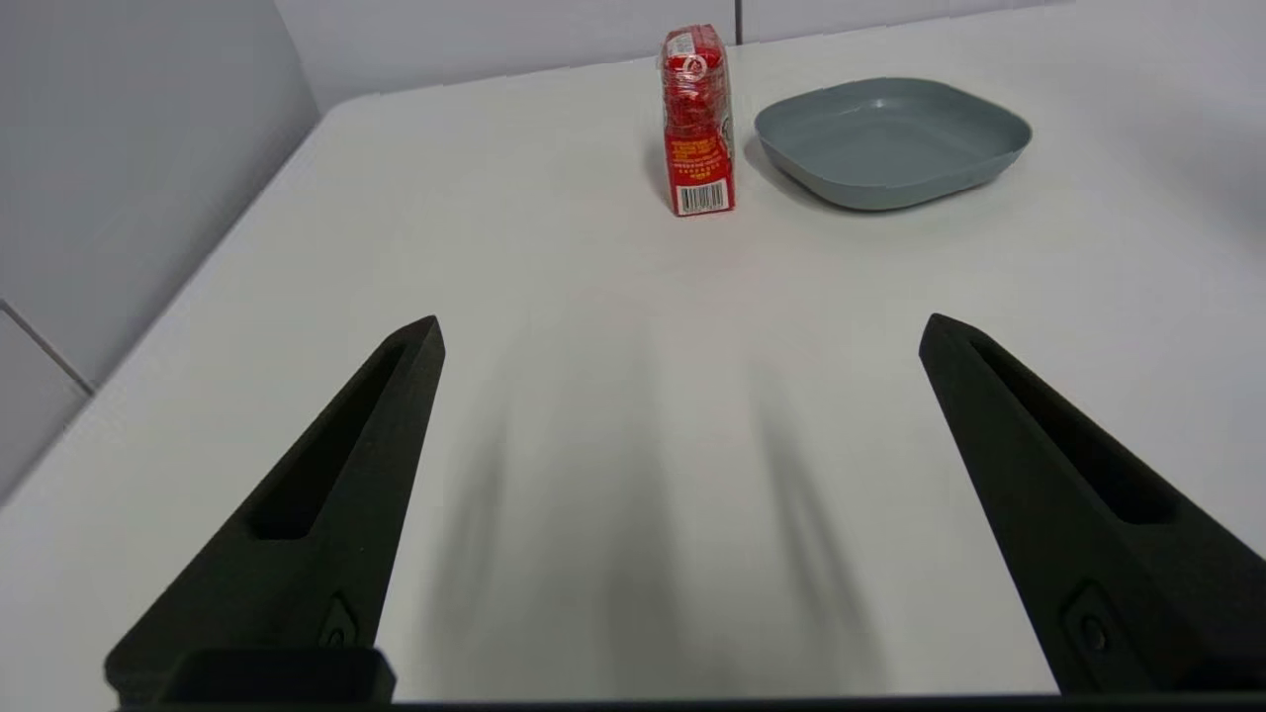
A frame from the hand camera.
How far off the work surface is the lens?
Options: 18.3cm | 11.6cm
18.3cm
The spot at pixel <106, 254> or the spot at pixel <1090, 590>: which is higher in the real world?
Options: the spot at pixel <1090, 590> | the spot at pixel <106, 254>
the spot at pixel <1090, 590>
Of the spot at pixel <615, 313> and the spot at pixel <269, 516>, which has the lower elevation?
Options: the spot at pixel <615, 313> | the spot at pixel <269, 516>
the spot at pixel <615, 313>
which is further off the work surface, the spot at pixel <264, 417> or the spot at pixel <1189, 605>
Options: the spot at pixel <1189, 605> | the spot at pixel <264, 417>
the spot at pixel <1189, 605>
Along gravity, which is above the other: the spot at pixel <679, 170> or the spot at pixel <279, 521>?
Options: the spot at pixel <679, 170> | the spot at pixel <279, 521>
the spot at pixel <279, 521>
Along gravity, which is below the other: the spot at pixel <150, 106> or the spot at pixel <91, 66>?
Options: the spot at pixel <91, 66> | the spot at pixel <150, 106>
the spot at pixel <150, 106>
